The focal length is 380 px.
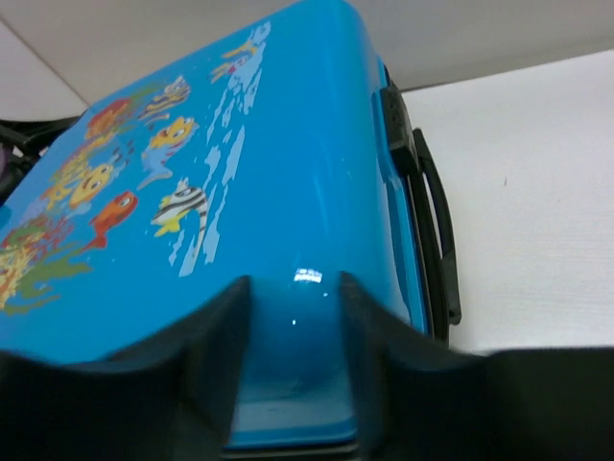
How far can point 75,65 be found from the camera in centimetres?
81.2

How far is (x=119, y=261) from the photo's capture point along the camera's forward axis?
0.210 m

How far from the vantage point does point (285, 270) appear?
152 mm

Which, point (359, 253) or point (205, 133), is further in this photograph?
point (205, 133)

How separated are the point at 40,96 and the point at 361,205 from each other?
0.877 meters

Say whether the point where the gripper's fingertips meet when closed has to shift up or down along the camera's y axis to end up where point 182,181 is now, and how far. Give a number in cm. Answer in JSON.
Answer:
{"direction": "up", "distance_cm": 5.1}

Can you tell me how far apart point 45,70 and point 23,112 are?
4.20 inches

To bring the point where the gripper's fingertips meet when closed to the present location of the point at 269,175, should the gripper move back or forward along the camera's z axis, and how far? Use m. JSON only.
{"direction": "forward", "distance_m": 0.050}

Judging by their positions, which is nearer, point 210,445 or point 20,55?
point 210,445

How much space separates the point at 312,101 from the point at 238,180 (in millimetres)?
70

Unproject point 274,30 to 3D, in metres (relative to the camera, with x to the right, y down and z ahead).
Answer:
(-0.031, -0.186, 0.345)

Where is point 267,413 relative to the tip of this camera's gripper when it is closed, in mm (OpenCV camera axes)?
(-12, 54, 5)

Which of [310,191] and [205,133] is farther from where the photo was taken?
[205,133]

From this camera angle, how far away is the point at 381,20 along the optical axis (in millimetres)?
555

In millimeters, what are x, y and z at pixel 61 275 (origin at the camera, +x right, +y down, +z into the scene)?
(-151, 26, 230)

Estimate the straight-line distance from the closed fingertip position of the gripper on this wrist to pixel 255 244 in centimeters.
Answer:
3.1

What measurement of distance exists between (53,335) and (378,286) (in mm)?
173

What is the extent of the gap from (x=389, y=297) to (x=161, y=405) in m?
0.105

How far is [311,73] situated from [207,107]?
0.088 metres

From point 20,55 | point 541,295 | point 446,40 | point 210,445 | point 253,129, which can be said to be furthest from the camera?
point 20,55

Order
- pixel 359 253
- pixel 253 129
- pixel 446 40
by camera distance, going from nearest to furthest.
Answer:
pixel 359 253
pixel 253 129
pixel 446 40

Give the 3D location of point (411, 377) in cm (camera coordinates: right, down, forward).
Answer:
(1.2, 1.7, 4.5)

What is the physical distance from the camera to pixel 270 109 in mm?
247

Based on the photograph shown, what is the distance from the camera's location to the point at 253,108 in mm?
257

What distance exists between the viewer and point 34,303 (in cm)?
22.5

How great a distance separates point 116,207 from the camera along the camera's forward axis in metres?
0.252

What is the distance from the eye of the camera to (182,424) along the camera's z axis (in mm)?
69
